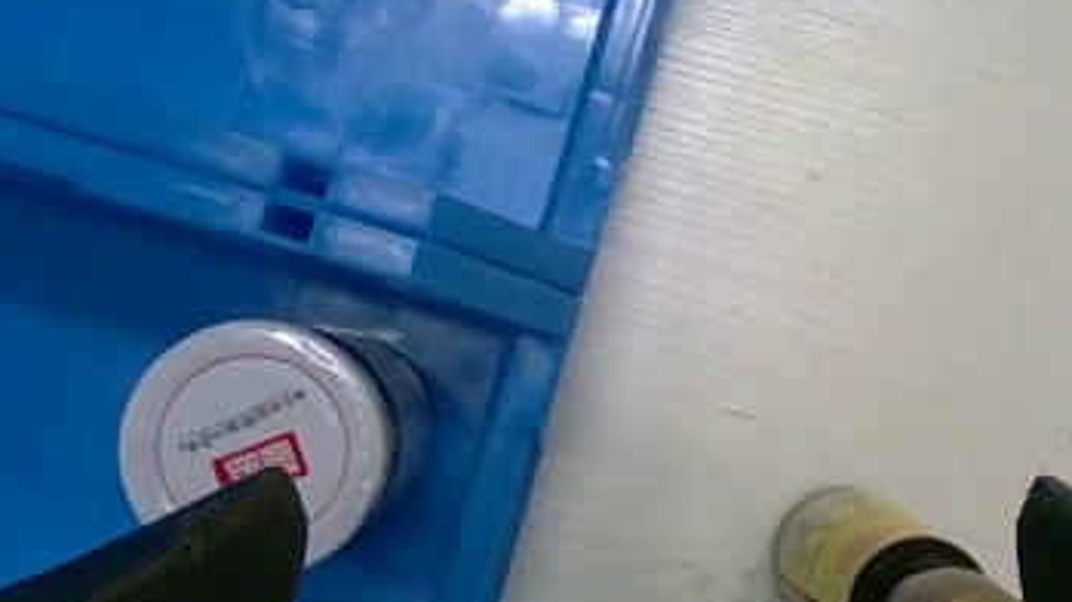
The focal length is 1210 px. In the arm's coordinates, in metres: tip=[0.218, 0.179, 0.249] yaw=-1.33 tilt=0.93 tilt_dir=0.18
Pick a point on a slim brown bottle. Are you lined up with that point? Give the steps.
Slim brown bottle: pixel (861, 566)
Where the gripper would land if lowered vertically: (633, 450)
Error right in the picture ≈ 0.053 m
Error up in the picture ≈ -0.025 m
Picture right, in the arm's axes = (cos(yaw), sin(yaw)) = (cos(-1.33), sin(-1.33)) = (0.238, -0.971)
Picture up, in the arm's axes = (-sin(yaw), cos(yaw)) = (0.971, 0.238)
Move = error right * picture right + error up * picture up = 0.053 * (0.238, -0.971) + (-0.025) * (0.971, 0.238) = (-0.012, -0.057) m
Goal = tip + move = (0.218, 0.179) + (-0.012, -0.057) = (0.206, 0.122) m
Length of the move = sqrt((-0.012)^2 + (-0.057)^2) = 0.058 m
Lined up (within 0.02 m)? 0.058 >= 0.02, so no
